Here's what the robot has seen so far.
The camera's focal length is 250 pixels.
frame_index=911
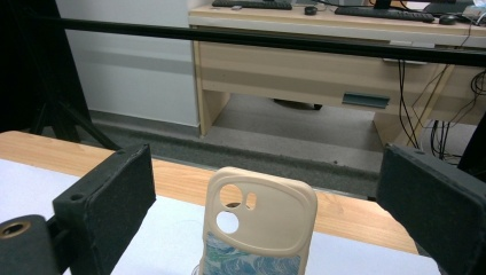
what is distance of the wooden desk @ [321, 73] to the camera 124 cm
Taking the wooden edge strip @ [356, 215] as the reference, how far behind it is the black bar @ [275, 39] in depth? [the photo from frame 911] 52 cm
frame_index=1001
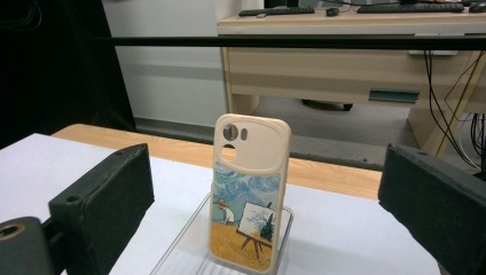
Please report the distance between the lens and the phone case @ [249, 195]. 26 cm
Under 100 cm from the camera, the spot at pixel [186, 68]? Nope
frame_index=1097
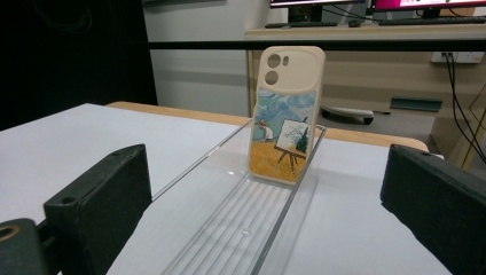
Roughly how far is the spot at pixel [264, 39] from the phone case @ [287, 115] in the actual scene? 123 cm
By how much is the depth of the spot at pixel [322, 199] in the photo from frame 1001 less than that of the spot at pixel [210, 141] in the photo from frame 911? 125 cm
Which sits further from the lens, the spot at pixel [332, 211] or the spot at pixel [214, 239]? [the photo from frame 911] The spot at pixel [332, 211]
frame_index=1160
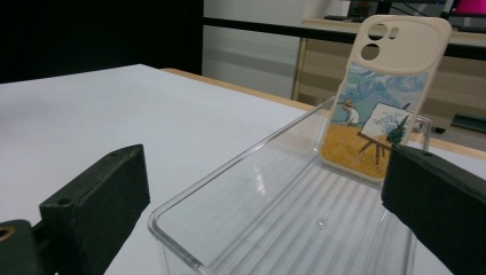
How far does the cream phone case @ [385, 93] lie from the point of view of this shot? 25 cm
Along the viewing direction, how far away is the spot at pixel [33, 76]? 102 cm
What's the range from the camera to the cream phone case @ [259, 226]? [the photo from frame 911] 18 cm
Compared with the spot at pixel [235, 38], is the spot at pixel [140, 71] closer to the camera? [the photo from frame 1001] Nope
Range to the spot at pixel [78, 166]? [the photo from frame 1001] 48 cm
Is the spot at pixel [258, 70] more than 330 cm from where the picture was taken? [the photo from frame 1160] Nope
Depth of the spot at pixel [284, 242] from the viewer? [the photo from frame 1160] 19 cm
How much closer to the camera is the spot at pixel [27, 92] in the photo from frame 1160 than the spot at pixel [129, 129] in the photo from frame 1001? 117 cm
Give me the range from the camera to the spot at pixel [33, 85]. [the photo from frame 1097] 126 cm
